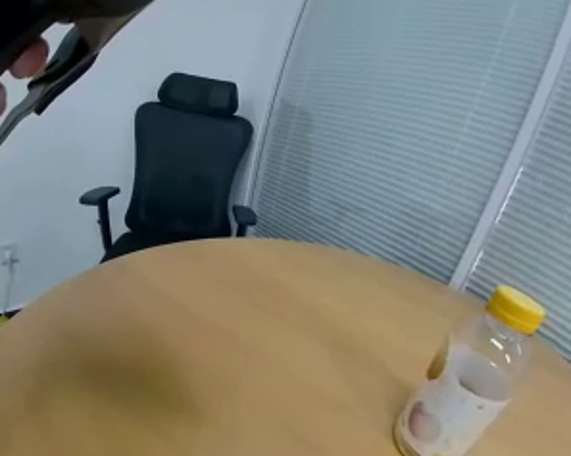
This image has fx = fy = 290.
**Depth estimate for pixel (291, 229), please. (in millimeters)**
About 1306 millimeters.

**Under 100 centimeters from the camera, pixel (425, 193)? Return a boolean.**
True

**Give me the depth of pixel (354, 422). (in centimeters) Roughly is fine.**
Its depth is about 23 centimeters.

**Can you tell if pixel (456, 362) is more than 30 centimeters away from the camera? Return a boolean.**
False

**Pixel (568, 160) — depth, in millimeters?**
Close to 513 millimeters.

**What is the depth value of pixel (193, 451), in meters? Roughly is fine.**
It's about 0.18 meters away.

